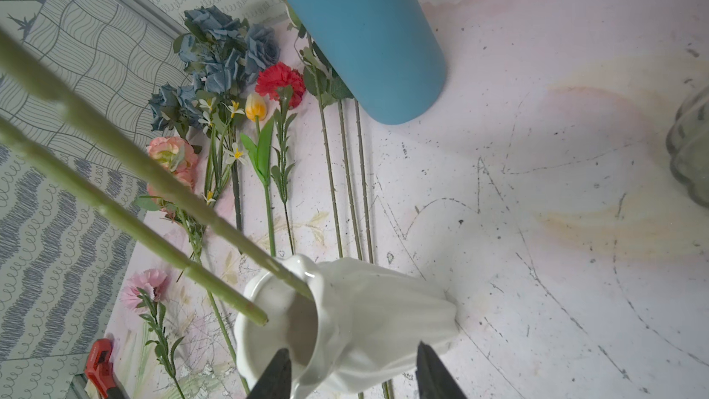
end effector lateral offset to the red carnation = 4.0 inches left.
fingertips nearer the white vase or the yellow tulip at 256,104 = The white vase.
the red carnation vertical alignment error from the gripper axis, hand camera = 2.1 inches up.
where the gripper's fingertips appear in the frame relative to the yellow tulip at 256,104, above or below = Below.
